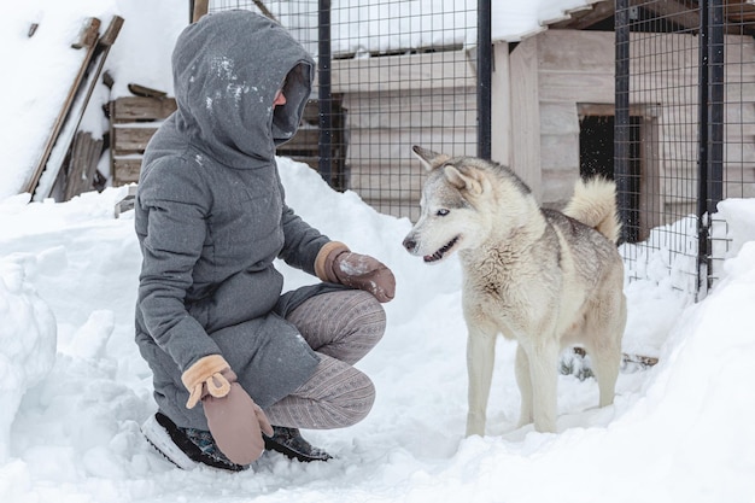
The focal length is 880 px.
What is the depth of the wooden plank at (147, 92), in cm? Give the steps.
Edge pixels: (127, 85), (166, 97)
Real span ≈ 39.0 cm
Span in the image = √((166 − 127)² + (97 − 85)²) = 41 px
Distance = focal length × real span / span in the image = 880 × 39.0 / 41 = 837.1 cm
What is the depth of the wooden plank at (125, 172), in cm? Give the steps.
Edge pixels: (126, 155), (126, 184)
Real span ≈ 26.8 cm
Span in the image = 184 − 155 = 29 px
Distance = focal length × real span / span in the image = 880 × 26.8 / 29 = 813.2 cm
